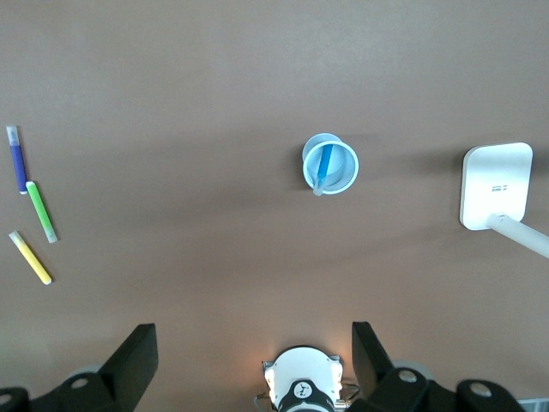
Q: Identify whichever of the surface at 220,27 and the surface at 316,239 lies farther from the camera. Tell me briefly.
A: The surface at 316,239, by depth.
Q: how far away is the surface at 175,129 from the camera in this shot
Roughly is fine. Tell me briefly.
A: Its depth is about 62 centimeters.
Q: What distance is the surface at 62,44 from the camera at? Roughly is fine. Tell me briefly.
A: 57 centimeters.
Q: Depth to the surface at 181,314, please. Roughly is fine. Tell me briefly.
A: Maybe 76 centimeters.
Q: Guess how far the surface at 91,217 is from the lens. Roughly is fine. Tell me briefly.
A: It's 68 centimeters away.
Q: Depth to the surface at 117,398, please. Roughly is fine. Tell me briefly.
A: The surface at 117,398 sits about 11 centimeters away.
